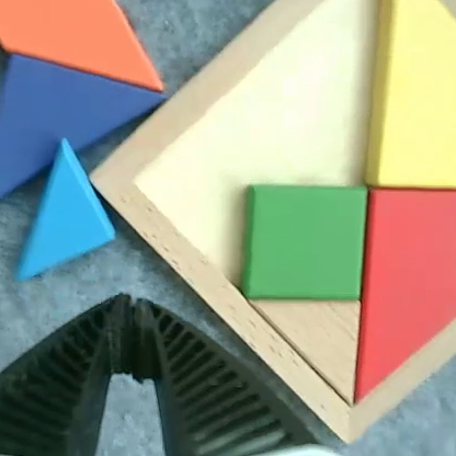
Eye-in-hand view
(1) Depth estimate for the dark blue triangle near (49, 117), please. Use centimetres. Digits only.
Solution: 14.7
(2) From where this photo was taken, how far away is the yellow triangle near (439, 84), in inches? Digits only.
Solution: 5.8
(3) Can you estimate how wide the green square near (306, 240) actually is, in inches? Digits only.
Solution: 1.4
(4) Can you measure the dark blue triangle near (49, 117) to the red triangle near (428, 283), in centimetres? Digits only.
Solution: 12.5
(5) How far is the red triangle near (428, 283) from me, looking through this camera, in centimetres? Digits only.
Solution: 15.2
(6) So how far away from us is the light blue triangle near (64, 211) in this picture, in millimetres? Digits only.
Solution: 149
